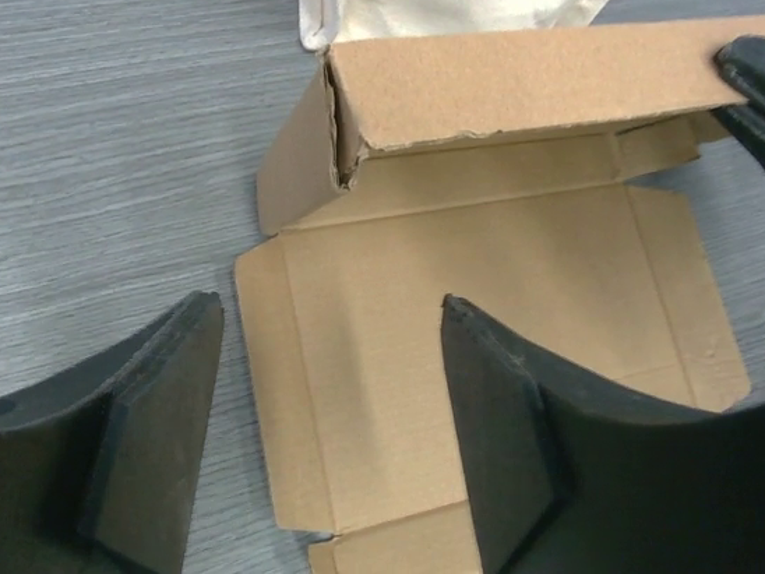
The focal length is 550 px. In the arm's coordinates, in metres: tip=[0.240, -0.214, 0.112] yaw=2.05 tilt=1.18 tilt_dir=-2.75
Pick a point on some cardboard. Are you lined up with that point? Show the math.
Cardboard: pixel (461, 165)
Spot straight below the gripper: (287, 346)
Offset right in the image ≈ 0.086 m
Offset up in the image ≈ 0.092 m
Image right, in the arm's axes = (cos(yaw), sin(yaw)) = (cos(2.05), sin(2.05)) = (-0.461, 0.887)
Image up, in the arm's axes = (-sin(yaw), cos(yaw)) = (-0.887, -0.461)
Move = offset right × image right + offset up × image up = 0.086 × (-0.461, 0.887) + 0.092 × (-0.887, -0.461) = (-0.121, 0.034) m
Target = tip + move = (0.240, -0.214) + (-0.121, 0.034) = (0.119, -0.180) m
Length of the move = √((-0.121)² + 0.034²) = 0.126 m
Lined up (within 0.02 m)? 0.126 ≥ 0.02, so no
